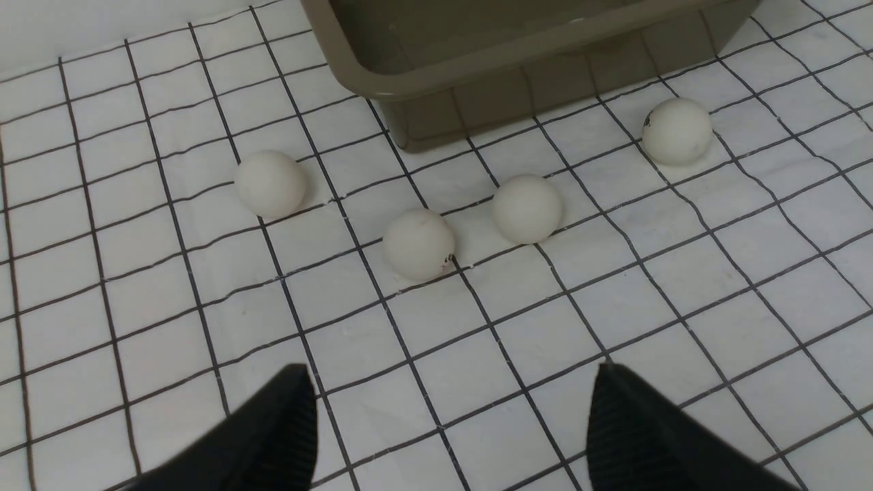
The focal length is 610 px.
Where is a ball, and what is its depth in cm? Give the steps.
Pixel: (526, 206)
Opposite edges: (492, 209), (562, 209)
Size in pixels = 562 - 492 = 70 px
Physical size ≈ 4.0 cm
Distance = focal length · physical size / size in pixels = 610 · 4.0 / 70 = 34.9 cm
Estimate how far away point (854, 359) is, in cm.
32.5
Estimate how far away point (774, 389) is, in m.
0.319
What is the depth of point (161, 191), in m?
0.394
